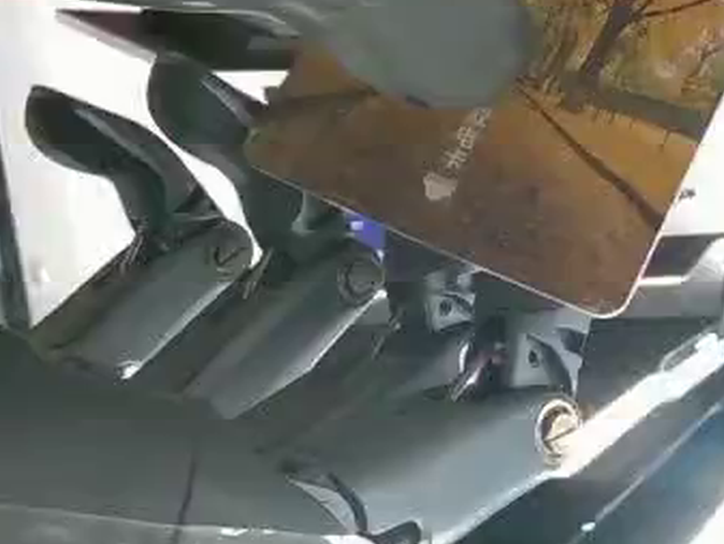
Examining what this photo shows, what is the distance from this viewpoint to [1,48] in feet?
10.745

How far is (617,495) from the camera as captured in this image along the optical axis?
10.445ft

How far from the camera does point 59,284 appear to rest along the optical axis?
337.5 cm

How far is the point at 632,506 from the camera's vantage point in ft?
10.221

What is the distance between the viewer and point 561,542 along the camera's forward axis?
9.720 ft

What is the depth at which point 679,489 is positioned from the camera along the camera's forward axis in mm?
3248
